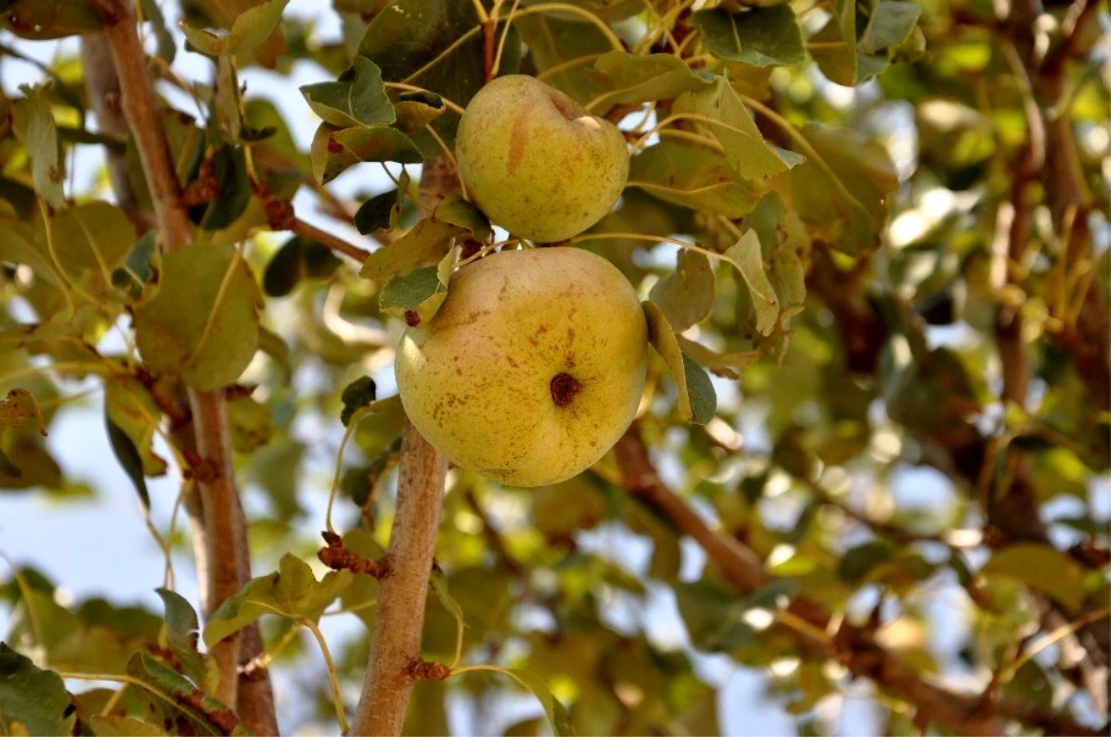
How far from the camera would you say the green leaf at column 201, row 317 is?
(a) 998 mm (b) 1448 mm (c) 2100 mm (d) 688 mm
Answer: d
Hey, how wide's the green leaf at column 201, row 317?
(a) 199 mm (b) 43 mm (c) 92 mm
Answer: b
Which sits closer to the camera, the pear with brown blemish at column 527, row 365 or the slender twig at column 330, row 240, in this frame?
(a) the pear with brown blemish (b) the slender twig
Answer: a
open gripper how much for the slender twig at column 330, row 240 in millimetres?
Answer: 4 mm
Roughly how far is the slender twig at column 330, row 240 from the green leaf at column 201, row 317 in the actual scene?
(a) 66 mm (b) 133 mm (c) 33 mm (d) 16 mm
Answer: a
